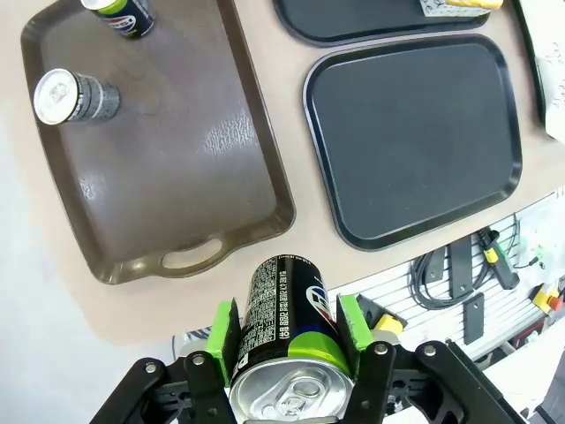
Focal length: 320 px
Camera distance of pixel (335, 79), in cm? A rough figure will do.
Roughly 36 centimeters.
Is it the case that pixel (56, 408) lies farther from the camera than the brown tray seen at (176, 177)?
Yes
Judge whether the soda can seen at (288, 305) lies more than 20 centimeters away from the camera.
No
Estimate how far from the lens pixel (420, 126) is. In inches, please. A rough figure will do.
Depth: 16 inches.
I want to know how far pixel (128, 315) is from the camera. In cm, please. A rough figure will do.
Depth: 43 centimeters.
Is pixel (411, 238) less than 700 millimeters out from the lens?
Yes
